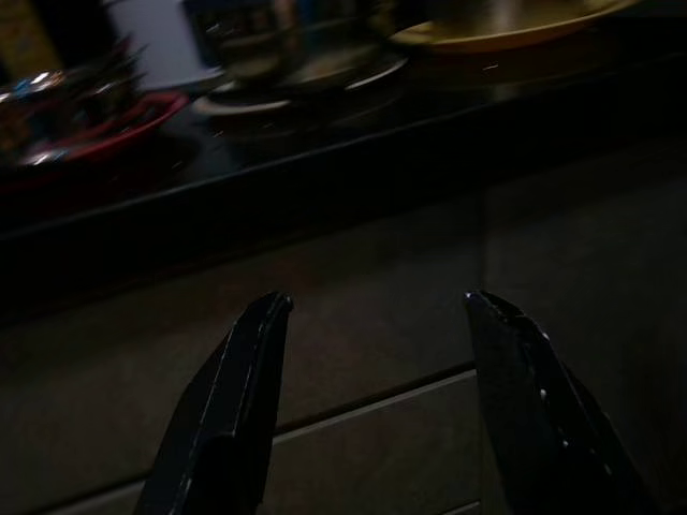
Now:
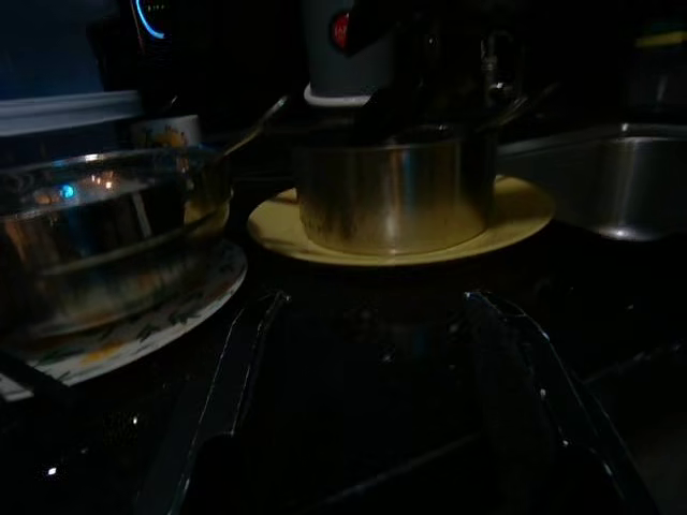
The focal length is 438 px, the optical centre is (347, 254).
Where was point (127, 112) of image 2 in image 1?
out of view
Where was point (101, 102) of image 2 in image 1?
out of view
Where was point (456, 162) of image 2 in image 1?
out of view
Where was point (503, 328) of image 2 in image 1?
on the gripper
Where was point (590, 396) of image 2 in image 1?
on the gripper
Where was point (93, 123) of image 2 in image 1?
out of view
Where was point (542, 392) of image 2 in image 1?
on the gripper
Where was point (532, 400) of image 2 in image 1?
on the gripper
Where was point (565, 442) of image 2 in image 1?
on the gripper
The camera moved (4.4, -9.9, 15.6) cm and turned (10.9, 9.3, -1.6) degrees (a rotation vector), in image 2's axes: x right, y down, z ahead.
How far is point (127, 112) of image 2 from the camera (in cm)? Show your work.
Same point in image 1: out of view, so can't triangulate
Depth ≈ 41.1 cm
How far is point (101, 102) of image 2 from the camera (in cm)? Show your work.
Same point in image 1: out of view, so can't triangulate
Depth ≈ 38.3 cm
